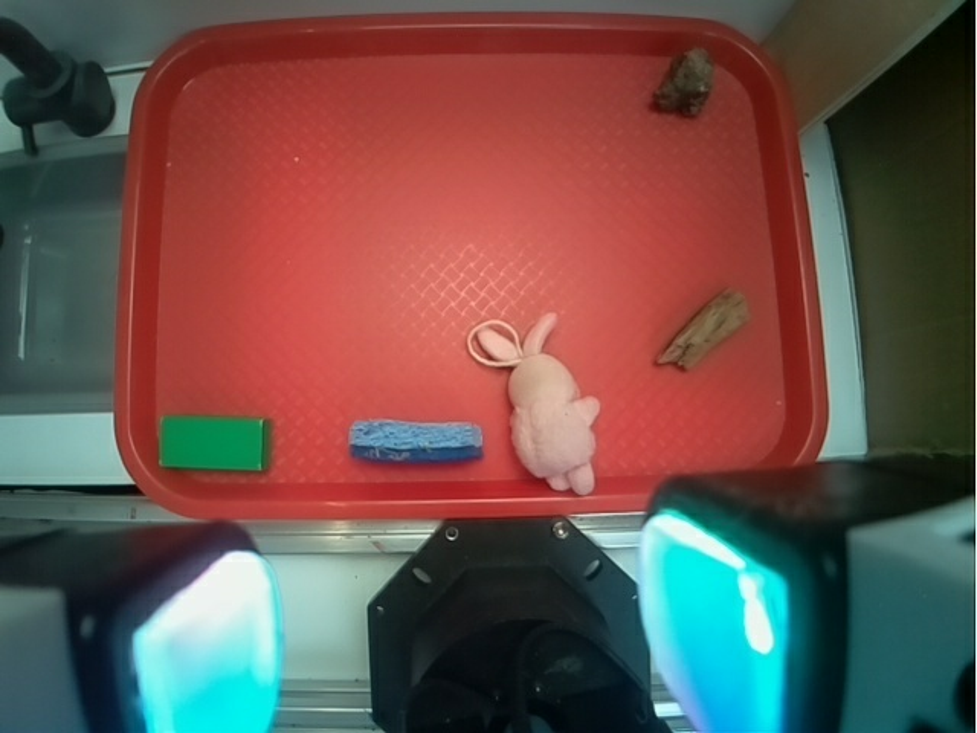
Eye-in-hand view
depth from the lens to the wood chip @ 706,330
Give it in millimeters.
about 302 millimeters
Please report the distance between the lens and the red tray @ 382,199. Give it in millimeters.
about 315 millimeters
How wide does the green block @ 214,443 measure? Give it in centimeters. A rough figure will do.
about 3 centimeters
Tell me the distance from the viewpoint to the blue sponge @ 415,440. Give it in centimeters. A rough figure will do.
about 28 centimeters
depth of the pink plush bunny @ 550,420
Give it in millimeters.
about 279 millimeters
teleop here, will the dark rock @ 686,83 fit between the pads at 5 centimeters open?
yes
